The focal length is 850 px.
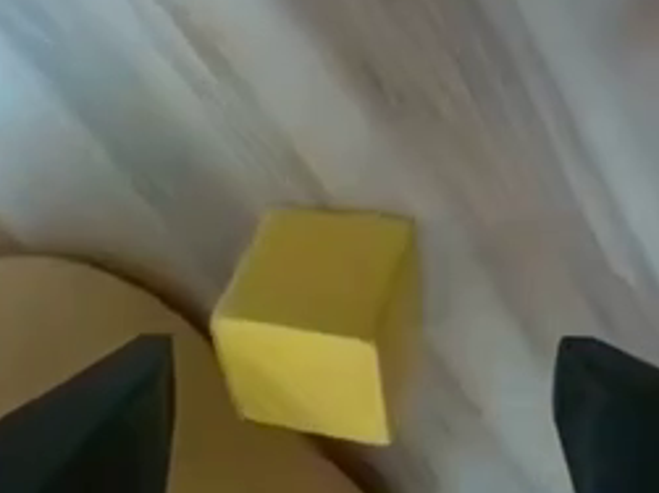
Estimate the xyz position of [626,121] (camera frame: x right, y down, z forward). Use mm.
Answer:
(45, -19, 132)

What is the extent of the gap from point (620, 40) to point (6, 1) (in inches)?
4.06

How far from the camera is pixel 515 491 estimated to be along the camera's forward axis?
0.210 meters

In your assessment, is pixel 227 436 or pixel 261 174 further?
pixel 227 436

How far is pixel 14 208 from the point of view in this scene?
18.7 centimetres

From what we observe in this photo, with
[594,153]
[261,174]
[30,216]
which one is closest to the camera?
[594,153]

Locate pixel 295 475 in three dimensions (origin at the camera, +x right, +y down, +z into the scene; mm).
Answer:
(-9, 55, 206)

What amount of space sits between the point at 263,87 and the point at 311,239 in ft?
0.098

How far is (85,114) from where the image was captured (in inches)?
6.37

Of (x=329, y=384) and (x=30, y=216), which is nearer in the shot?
(x=329, y=384)

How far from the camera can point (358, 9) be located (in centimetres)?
13.0

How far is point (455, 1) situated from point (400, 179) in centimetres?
3.6

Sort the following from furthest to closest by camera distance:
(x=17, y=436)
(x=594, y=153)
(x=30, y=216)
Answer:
1. (x=30, y=216)
2. (x=594, y=153)
3. (x=17, y=436)

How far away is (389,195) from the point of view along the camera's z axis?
0.155 m

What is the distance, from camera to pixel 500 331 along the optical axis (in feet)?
0.564

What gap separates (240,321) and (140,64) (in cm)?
4.9

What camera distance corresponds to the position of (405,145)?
14.6 cm

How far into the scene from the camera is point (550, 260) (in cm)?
15.6

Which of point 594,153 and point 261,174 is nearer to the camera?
point 594,153

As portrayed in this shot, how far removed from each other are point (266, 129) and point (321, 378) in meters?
0.045

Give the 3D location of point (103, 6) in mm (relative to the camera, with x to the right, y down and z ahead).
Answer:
(-39, -41, 143)

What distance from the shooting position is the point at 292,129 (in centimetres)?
15.1

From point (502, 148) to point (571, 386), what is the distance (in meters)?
0.051
